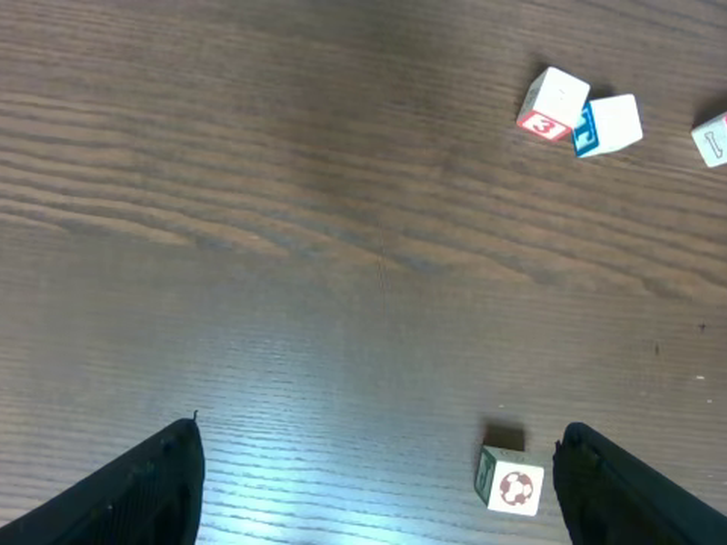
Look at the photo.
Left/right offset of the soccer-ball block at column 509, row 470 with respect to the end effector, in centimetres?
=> Probably 8 cm right.
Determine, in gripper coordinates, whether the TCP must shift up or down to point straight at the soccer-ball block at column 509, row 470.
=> The gripper should go down.
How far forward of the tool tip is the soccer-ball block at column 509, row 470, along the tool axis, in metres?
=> Around 0.14 m to go.
